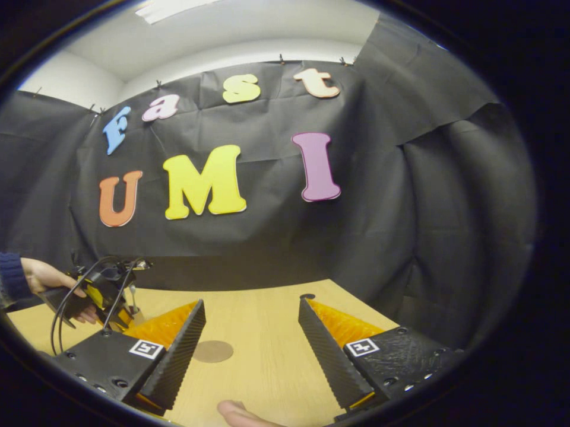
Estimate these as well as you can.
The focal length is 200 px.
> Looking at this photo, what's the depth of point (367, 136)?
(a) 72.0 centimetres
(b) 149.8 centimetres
a
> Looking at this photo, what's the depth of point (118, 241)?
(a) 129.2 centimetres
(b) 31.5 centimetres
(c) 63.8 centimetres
c
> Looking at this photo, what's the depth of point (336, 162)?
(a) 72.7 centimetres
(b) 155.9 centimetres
a
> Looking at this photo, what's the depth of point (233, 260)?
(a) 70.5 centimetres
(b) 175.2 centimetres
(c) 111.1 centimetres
a
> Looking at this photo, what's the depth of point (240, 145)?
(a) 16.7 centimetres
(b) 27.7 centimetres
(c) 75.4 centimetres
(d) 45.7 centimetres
c
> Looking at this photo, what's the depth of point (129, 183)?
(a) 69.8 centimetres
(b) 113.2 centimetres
a
